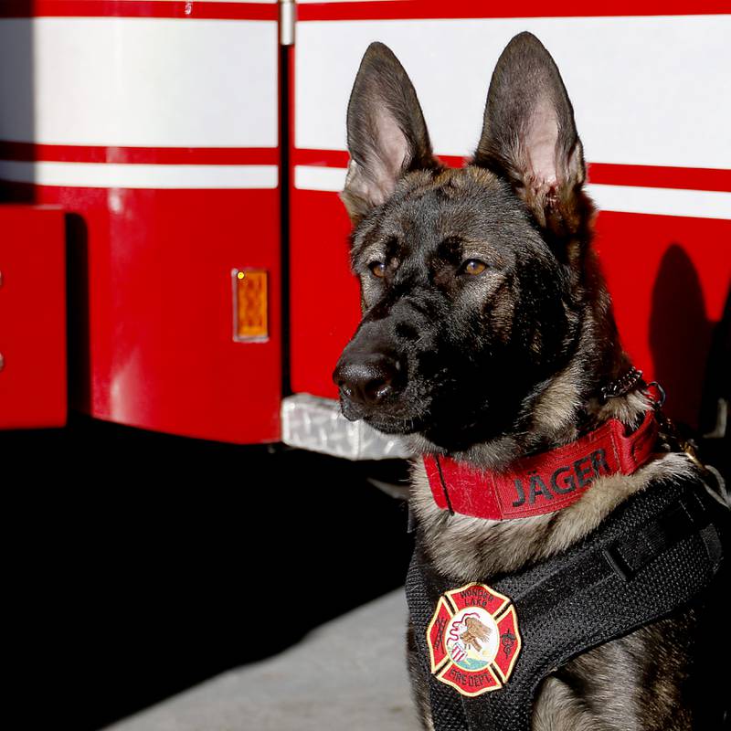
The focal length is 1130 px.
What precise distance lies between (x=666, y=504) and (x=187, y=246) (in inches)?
73.8

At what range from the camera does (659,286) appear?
121 inches

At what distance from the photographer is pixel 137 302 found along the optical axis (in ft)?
11.9

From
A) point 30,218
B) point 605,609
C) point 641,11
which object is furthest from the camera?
point 30,218

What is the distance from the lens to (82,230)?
359cm

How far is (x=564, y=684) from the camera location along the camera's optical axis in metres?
2.22

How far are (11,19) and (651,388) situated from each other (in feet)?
7.53

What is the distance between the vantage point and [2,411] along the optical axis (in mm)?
3484

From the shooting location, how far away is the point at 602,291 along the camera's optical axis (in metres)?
2.46

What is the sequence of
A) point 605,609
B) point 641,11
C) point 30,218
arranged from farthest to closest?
point 30,218 → point 641,11 → point 605,609

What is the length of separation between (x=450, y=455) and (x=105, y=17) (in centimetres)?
186

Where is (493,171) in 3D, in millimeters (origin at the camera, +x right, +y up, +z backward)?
(290, 439, -2557)

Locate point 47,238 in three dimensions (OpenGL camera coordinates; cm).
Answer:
(-98, 39, -347)

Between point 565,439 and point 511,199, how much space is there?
55 cm

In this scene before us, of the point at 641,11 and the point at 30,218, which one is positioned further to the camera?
the point at 30,218

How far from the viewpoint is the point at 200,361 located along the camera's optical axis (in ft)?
12.1

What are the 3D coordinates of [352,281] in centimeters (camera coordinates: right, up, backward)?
(-4, 27, -360)

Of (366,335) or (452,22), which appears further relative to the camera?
(452,22)

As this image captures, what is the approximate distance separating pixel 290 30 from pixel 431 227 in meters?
1.34

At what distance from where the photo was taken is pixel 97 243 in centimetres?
360

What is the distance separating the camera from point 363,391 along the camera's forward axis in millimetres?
2264

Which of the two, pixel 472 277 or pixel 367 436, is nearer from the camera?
pixel 472 277

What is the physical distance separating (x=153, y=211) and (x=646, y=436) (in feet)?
6.04
